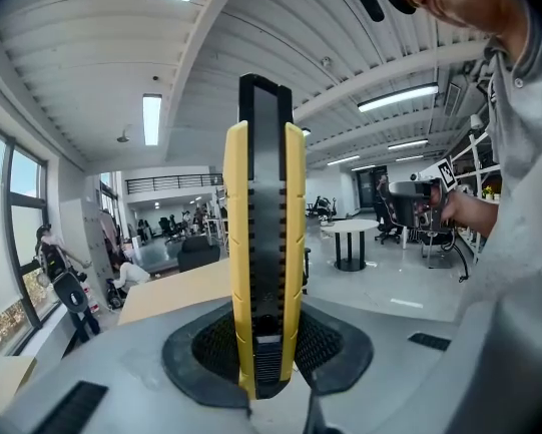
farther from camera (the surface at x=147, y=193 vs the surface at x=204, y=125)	surface at x=147, y=193
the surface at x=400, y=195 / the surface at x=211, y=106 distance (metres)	2.67
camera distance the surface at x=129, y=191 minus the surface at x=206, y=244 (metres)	3.87
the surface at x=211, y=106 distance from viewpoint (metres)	1.97
